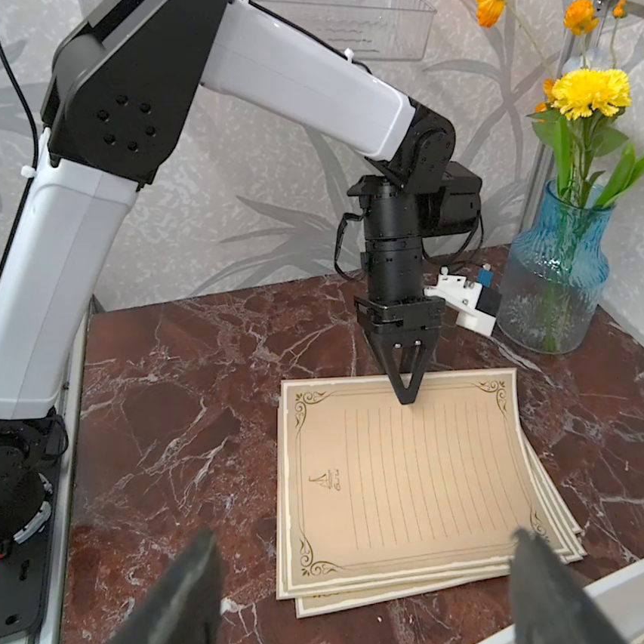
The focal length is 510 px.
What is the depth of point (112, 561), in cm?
43.7
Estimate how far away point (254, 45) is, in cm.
31.9
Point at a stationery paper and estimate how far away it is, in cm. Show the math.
Position in the image: (411, 489)
Edge pixels: (278, 496), (548, 479)
Apparent size = √((548 − 278)² + (496 − 479)²) = 271 px
Real size ≈ 27.5 cm
Distance = focal length × real size ÷ apparent size = 510 × 27.5 ÷ 271 = 51.8 cm
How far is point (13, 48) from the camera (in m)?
0.542
